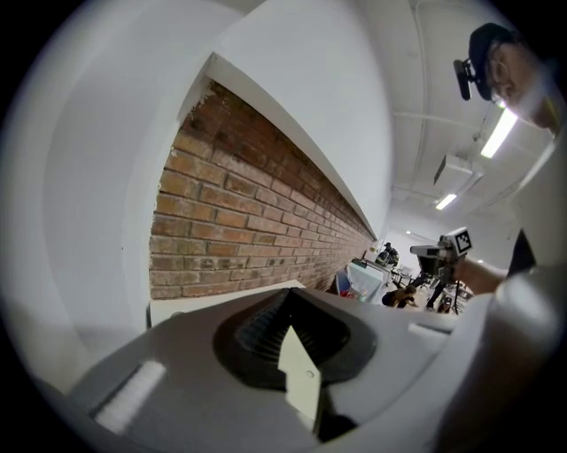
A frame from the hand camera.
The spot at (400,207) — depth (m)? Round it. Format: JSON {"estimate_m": 3.78}
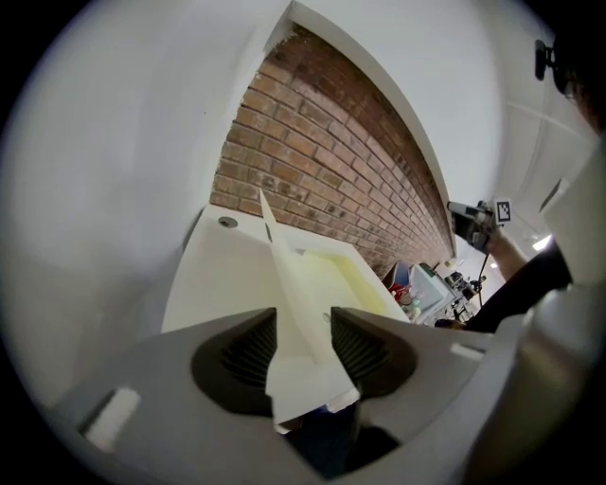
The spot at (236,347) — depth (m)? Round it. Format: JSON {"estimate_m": 0.06}
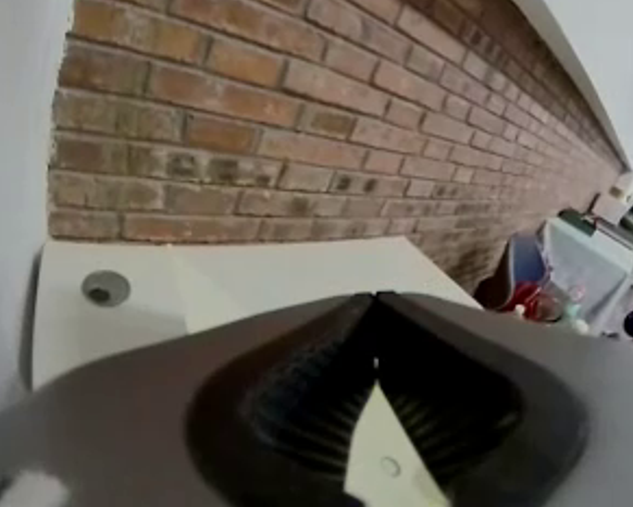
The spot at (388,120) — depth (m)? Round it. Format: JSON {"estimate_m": 0.61}
